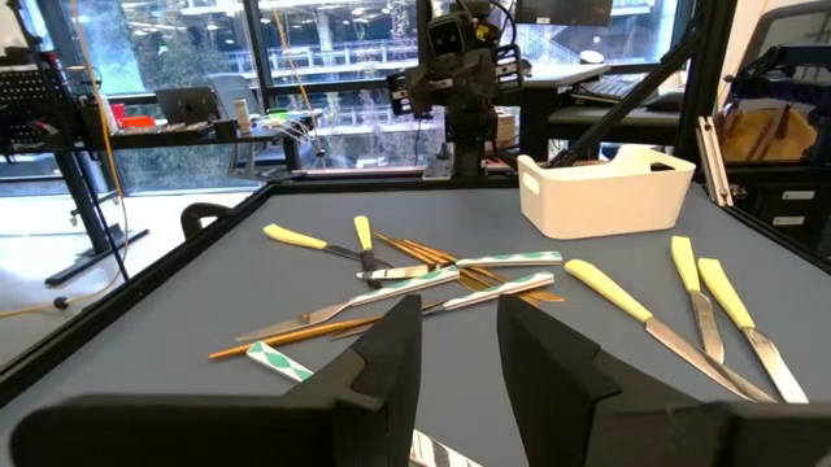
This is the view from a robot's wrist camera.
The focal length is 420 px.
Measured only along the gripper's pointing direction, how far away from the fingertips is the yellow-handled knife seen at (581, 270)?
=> About 299 millimeters along the axis.
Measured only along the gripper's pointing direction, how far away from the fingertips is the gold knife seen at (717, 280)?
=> About 266 millimeters along the axis.
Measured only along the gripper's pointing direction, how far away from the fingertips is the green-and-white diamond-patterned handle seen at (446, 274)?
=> About 312 millimeters along the axis.
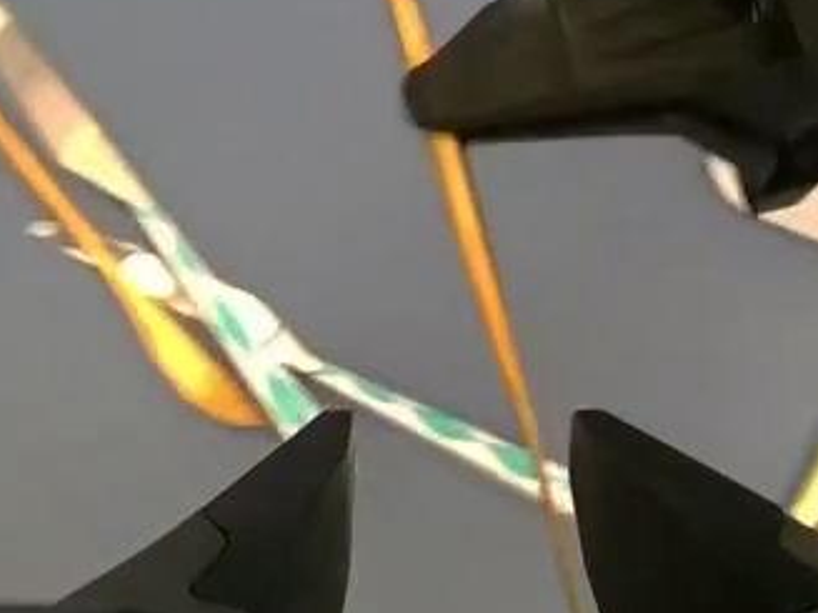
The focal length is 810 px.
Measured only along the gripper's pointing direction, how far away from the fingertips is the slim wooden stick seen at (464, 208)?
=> About 245 millimeters along the axis.
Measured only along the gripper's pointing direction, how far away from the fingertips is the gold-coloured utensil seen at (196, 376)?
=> About 160 millimeters along the axis.
